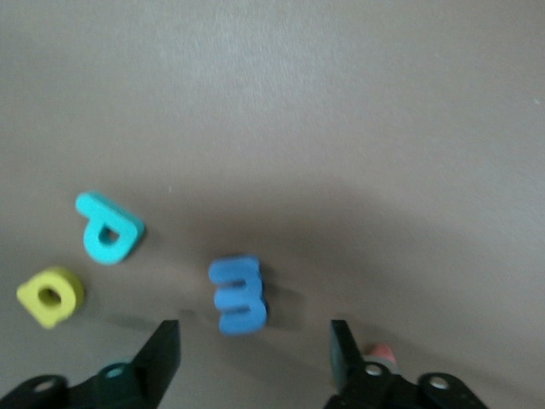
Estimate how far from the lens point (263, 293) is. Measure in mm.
168 mm.
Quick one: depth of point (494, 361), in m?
0.176 m or so.
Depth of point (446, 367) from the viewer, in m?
0.177 m.
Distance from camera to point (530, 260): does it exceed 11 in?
No.
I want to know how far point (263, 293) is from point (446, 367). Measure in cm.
Somewhere around 10.8 cm.
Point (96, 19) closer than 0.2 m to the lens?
Yes.
